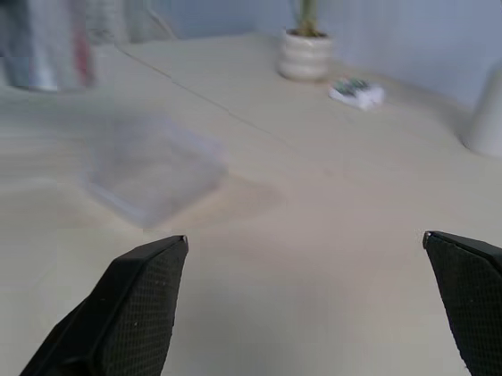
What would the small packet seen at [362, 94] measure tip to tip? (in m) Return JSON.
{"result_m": 0.093}
